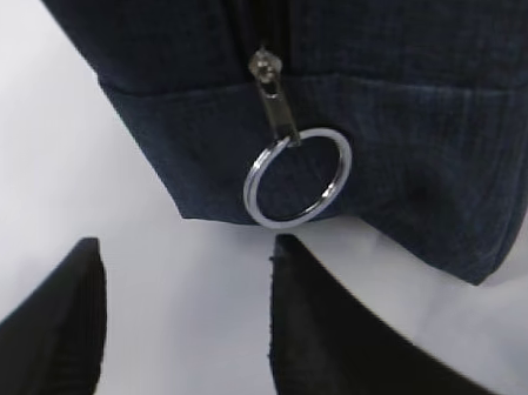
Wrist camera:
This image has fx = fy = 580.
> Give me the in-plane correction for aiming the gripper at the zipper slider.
1.8 cm to the right, then 4.1 cm up
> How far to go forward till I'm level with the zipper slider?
1.6 cm
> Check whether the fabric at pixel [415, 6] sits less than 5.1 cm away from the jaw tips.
no
